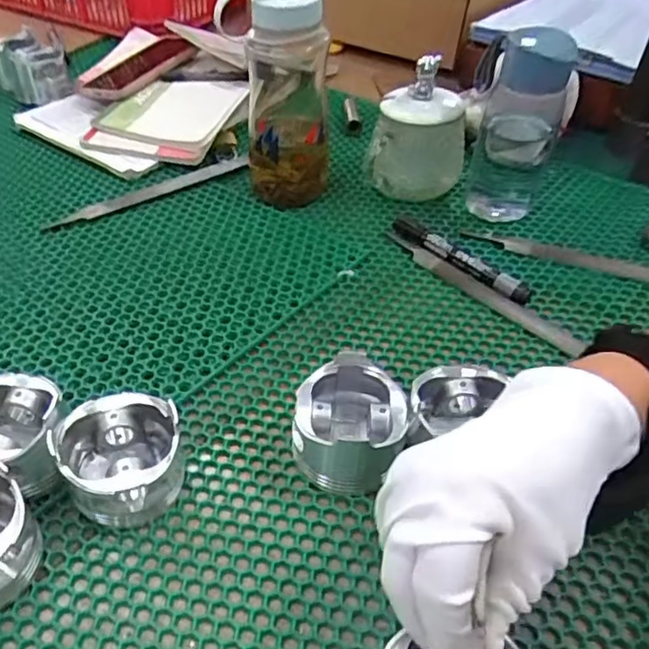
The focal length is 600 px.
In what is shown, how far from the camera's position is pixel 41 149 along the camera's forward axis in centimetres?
68.7

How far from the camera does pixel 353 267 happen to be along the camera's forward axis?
0.549 m

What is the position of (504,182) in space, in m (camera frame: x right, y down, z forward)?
(0.182, -0.141, 0.655)

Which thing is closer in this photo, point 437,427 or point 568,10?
point 437,427

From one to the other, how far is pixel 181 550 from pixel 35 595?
0.085 metres

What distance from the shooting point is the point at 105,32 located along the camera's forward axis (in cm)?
92.9

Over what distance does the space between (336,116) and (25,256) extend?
39.2 centimetres

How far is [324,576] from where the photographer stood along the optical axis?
1.101ft

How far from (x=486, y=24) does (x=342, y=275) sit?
17.63 inches

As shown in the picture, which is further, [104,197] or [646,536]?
[104,197]

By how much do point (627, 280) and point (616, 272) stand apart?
1.2cm

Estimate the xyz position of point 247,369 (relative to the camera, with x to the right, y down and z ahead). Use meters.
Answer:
(-0.059, 0.035, 0.452)

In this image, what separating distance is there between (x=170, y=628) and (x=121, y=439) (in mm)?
120

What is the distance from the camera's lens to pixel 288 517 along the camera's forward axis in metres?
0.363

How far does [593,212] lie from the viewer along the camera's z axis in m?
0.623

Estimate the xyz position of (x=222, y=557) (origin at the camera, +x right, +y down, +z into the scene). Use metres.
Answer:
(-0.061, 0.139, 0.340)

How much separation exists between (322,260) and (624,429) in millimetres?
325

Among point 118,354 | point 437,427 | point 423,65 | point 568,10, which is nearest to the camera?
point 437,427

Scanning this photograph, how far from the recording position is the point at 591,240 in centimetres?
59.2

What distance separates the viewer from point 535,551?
24.6 centimetres

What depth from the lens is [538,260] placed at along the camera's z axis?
56.4 centimetres

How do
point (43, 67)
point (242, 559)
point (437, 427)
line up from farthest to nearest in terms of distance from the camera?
point (43, 67) > point (437, 427) > point (242, 559)

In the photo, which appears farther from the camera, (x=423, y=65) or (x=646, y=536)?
(x=423, y=65)
